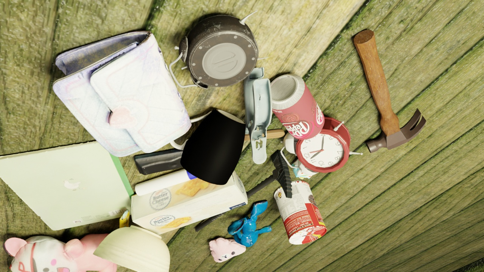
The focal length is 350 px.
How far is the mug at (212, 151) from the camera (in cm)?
54.6
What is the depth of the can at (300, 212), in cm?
78.6
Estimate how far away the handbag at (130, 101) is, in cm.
45.4
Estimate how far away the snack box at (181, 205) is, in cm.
68.8
